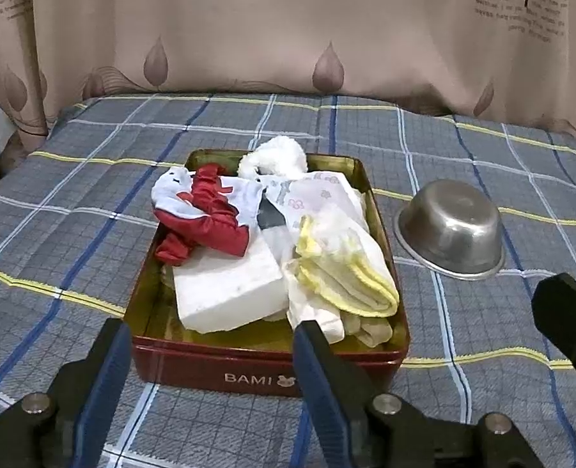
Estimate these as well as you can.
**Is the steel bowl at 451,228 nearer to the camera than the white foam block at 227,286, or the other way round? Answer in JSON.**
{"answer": "white foam block"}

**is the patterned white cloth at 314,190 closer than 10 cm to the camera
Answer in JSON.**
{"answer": false}

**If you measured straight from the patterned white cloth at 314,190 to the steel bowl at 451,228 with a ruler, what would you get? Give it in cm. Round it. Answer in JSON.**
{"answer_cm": 13}

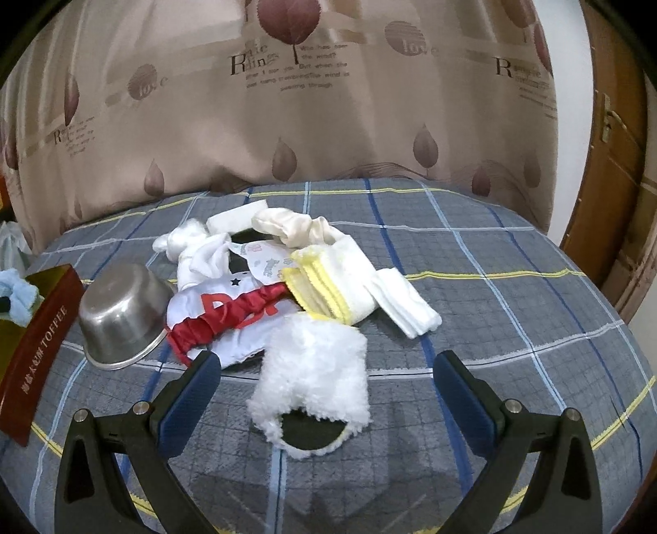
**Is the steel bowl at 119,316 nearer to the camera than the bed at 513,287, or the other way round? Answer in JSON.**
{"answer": "steel bowl"}

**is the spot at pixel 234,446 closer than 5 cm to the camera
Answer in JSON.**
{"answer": false}

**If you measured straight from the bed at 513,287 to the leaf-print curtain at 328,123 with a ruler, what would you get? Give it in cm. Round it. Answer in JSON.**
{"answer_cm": 36}

